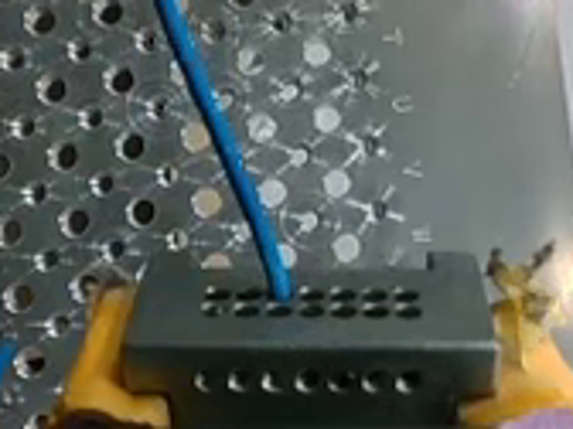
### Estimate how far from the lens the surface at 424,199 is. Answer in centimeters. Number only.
31.8

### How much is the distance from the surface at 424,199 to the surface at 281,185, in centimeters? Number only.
4.5

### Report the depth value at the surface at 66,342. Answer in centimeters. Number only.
31.4

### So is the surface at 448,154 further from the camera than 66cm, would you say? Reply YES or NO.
NO

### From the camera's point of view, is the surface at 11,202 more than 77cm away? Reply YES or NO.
NO

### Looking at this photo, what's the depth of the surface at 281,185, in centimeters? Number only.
31.8

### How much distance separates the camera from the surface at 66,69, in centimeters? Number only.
31.4

